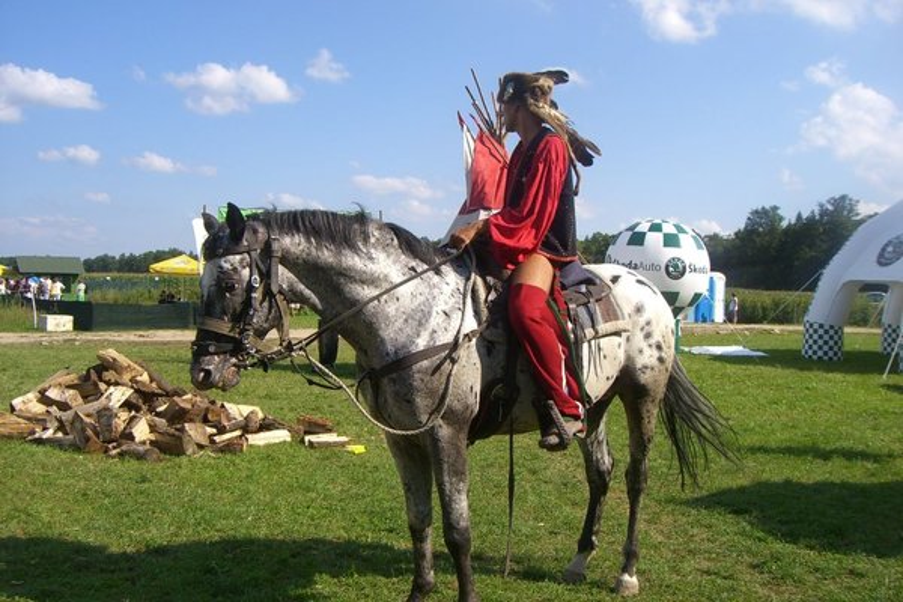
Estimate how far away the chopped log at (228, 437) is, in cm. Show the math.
Edge pixels: (212, 439), (242, 431)
Actual span ≈ 35.4 cm
Span in pixels = √((242 − 212)² + (439 − 431)²) = 31 px
Focal length ≈ 760 px
Depth = focal length × actual span / span in pixels = 760 × 35.4 / 31 = 867.9 cm
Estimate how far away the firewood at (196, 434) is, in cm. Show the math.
Edge pixels: (188, 422), (209, 446)
Actual span ≈ 35.1 cm
Span in pixels = √((209 − 188)² + (446 − 422)²) = 32 px
Depth = focal length × actual span / span in pixels = 760 × 35.1 / 32 = 833.6 cm
